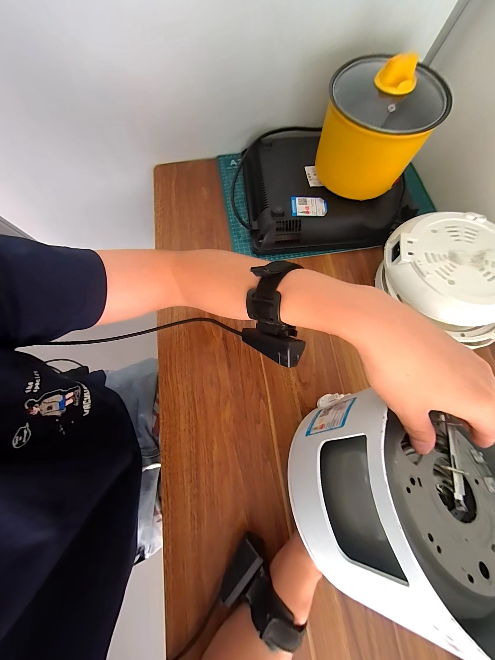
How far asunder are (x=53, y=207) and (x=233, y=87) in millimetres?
586

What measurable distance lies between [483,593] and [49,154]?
94.0 cm

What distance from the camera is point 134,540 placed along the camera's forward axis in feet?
0.953

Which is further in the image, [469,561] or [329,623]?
[329,623]

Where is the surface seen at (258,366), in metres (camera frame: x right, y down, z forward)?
(0.019, 0.063, 0.393)

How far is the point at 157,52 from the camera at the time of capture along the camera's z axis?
0.295 metres

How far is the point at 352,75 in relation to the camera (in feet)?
1.184

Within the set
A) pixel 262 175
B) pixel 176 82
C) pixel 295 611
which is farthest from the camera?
pixel 262 175

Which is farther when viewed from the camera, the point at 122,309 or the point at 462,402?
the point at 122,309

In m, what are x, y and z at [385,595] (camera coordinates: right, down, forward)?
(0.124, 0.239, 0.205)

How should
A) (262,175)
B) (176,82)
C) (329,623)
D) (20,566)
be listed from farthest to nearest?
(262,175) → (176,82) → (329,623) → (20,566)

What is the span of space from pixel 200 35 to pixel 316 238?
0.304 meters

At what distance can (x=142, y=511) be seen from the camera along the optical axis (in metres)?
0.397

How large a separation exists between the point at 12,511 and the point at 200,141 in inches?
25.08

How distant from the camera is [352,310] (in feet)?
0.560

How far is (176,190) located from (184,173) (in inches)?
1.96

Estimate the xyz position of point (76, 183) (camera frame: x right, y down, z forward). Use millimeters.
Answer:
(-451, -386, 602)

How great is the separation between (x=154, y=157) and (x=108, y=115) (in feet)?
0.377

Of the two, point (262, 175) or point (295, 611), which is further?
point (262, 175)

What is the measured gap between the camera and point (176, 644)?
0.283 meters

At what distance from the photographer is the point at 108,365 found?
1.740 ft

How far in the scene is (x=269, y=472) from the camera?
341 millimetres

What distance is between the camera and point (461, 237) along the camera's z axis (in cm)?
35.9
